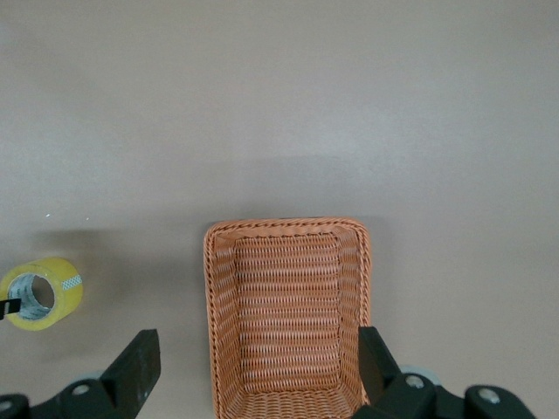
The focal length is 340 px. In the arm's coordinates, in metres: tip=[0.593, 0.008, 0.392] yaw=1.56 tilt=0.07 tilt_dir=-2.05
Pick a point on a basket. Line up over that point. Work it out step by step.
Basket: at (288, 279)
Going straight down, the gripper lands at: (286, 229)
Error right in the image: about 0.001 m
Error up in the image: about -0.087 m
Image right, in the arm's axes = (cos(yaw), sin(yaw)) = (cos(1.56), sin(1.56)) = (0.011, 1.000)
Image up, in the arm's axes = (-sin(yaw), cos(yaw)) = (-1.000, 0.011)
Move = error right * image right + error up * image up = 0.001 * (0.011, 1.000) + (-0.087) * (-1.000, 0.011) = (0.087, 0.000) m
Target = tip + move = (0.593, 0.008) + (0.087, 0.000) = (0.680, 0.008) m
Length of the move = sqrt(0.087^2 + 0.000^2) = 0.087 m
Already lined up (within 0.02 m)? 0.087 >= 0.02, so no
